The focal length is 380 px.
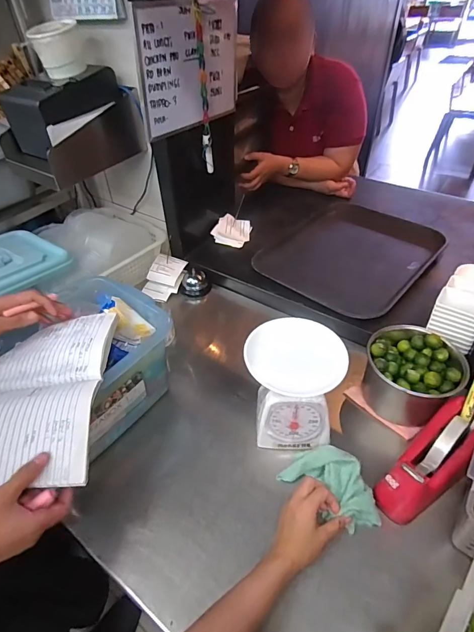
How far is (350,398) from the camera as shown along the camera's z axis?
735mm

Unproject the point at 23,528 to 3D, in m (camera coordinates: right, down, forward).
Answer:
(-0.240, 0.237, 0.416)

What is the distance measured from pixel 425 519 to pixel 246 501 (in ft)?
0.889

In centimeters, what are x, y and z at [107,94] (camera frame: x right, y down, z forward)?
(-27.2, -46.4, 76.1)

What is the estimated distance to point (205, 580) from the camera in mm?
536

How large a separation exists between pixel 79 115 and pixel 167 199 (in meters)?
0.268

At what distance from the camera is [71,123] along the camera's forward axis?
2.349ft

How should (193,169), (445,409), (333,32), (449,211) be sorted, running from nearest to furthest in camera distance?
(445,409), (193,169), (449,211), (333,32)

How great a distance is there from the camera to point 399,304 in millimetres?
852

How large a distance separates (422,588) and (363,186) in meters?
1.145

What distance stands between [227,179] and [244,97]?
23.7 centimetres

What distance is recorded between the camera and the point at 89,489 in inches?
25.56

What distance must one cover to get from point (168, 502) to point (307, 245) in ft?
2.467

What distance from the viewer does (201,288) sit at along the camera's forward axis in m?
0.970

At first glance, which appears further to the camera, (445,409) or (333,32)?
(333,32)

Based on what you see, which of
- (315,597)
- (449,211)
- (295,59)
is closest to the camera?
(315,597)

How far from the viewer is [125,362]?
1.888ft

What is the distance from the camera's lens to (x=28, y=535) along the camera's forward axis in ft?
1.392

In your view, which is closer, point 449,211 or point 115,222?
point 115,222

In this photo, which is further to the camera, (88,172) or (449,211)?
(449,211)

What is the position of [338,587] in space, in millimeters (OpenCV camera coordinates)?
(135, 366, 531)

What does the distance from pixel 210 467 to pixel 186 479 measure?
0.044 metres

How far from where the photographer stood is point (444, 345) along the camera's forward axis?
2.268 ft
